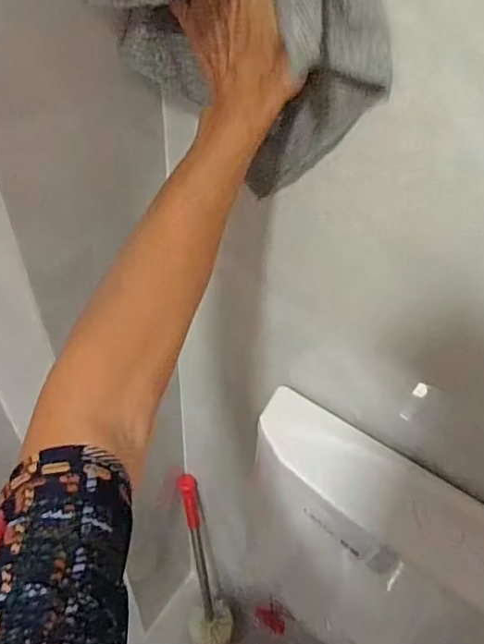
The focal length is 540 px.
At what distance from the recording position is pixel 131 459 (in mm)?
298

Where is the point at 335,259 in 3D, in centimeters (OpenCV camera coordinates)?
(7.2, -4.9, 40.6)

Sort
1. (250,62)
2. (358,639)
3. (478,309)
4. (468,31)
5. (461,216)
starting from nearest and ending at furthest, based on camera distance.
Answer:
(468,31), (250,62), (461,216), (478,309), (358,639)

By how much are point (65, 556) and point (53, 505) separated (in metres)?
0.02

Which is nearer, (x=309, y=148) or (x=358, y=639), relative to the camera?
(x=309, y=148)

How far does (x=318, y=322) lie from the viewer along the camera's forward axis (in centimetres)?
46.8

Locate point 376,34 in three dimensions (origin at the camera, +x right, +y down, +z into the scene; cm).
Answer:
(7.2, -15.3, 26.9)

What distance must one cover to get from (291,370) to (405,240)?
0.727 feet

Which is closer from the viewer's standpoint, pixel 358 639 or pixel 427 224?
pixel 427 224

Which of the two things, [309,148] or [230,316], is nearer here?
[309,148]

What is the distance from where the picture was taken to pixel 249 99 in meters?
0.30

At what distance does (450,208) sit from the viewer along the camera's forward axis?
1.068ft

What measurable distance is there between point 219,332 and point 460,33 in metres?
0.39

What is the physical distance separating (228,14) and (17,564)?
290 mm

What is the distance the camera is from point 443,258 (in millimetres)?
353

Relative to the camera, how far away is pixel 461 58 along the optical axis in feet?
0.87

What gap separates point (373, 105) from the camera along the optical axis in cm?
30.6

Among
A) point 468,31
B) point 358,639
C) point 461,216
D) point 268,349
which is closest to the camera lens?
point 468,31

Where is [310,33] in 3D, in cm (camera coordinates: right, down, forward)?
(3.3, -13.8, 24.1)

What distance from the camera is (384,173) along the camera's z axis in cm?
33.6

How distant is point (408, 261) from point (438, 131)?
10.0cm

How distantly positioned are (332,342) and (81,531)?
29.1 centimetres

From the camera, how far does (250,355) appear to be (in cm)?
57.3
